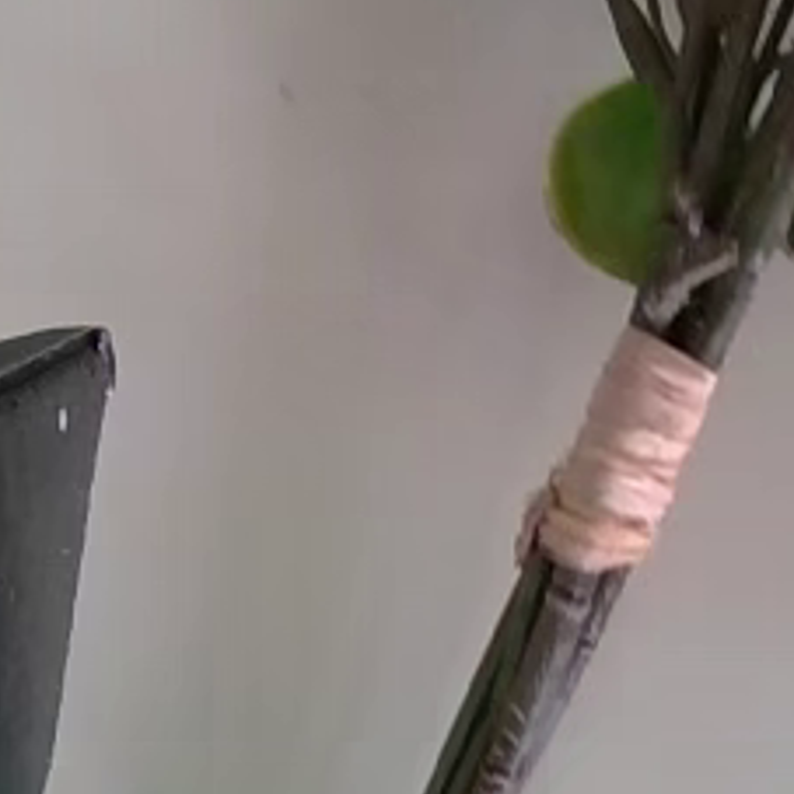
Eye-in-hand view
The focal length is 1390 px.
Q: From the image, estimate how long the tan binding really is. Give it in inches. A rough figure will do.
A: 1 in
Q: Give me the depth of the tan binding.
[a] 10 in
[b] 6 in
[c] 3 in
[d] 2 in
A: b
